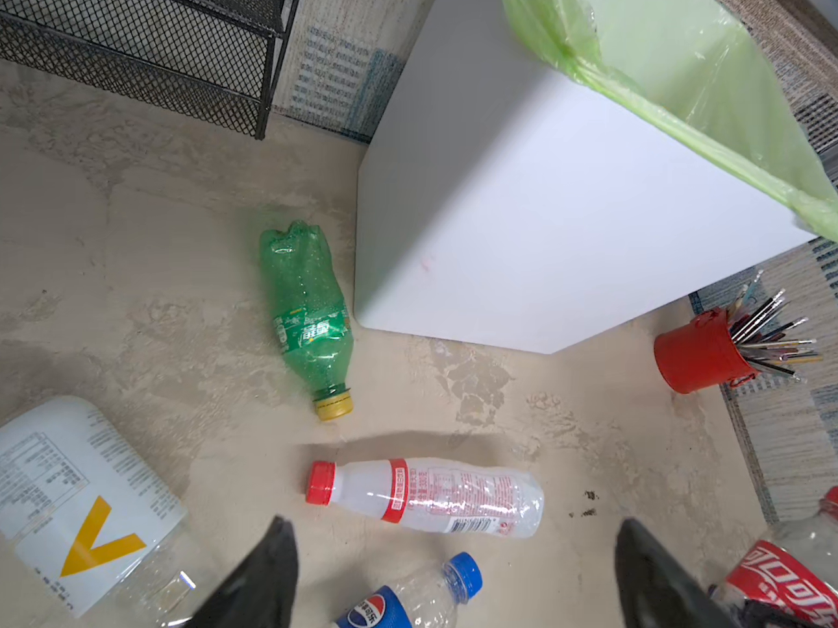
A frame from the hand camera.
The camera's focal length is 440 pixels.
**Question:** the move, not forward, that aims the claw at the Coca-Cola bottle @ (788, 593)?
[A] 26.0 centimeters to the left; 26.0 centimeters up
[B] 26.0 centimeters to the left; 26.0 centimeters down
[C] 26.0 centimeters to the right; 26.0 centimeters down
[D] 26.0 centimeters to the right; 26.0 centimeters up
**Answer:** C

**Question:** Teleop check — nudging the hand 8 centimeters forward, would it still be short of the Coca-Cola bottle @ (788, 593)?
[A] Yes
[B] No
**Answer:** A

